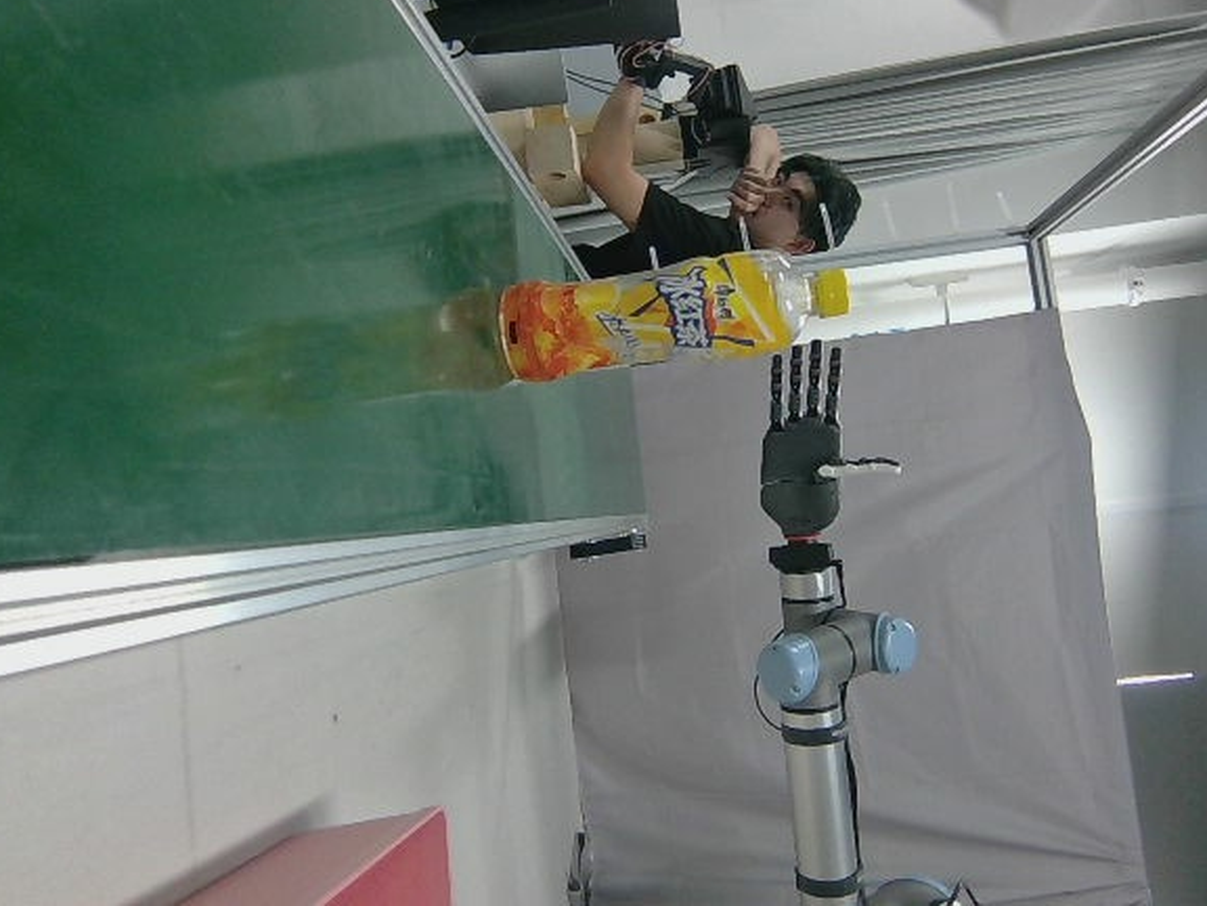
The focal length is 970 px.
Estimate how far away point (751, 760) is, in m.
1.621
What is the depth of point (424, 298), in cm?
44.3
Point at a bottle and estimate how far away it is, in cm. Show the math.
Pixel: (738, 303)
Edge pixels: (668, 267), (679, 356)
Span in the image = sqrt((679 - 668)**2 + (356 - 267)**2) = 90 px
True span ~ 5.7 cm
Distance from the camera = focal length * true span / span in the image = 970 * 5.7 / 90 = 61.4 cm
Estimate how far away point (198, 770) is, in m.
0.573
